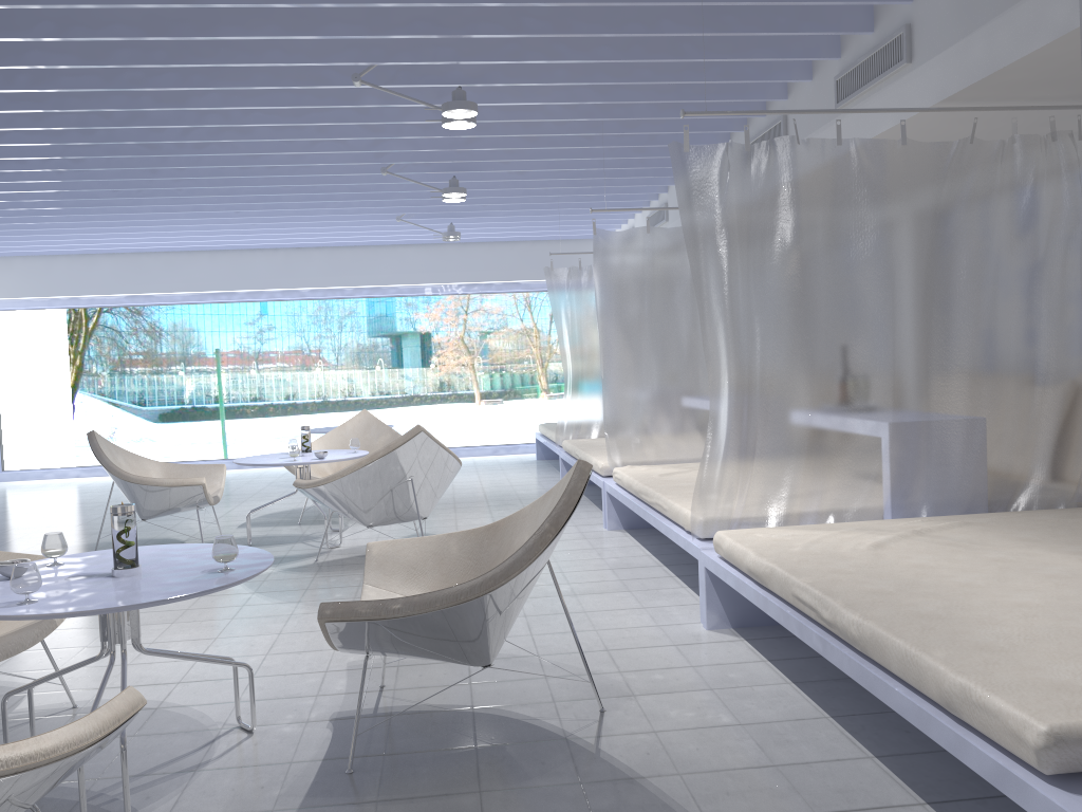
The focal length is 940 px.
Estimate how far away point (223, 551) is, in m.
2.453
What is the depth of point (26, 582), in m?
2.181
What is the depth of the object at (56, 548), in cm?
266.2
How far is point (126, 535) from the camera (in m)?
2.451
